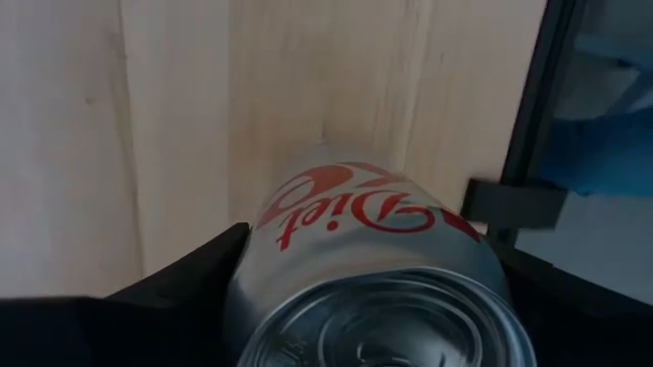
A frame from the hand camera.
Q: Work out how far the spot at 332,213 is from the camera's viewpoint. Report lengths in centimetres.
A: Approx. 8.2 cm.
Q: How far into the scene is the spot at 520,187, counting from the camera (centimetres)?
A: Approx. 19.1 cm.
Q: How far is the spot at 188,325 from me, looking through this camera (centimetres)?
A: Approx. 6.3 cm.
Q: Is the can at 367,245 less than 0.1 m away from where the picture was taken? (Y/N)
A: Y.
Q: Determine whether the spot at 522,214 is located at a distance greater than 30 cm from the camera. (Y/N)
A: N.
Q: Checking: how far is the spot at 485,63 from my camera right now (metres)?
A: Approx. 0.174 m.
